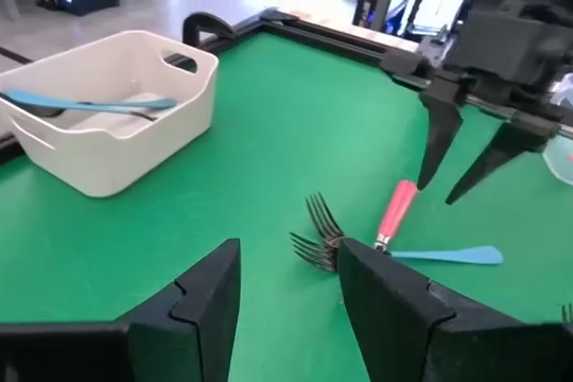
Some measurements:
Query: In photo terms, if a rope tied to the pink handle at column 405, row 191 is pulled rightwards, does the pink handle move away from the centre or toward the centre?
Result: away from the centre
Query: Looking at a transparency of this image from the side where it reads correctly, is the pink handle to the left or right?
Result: right
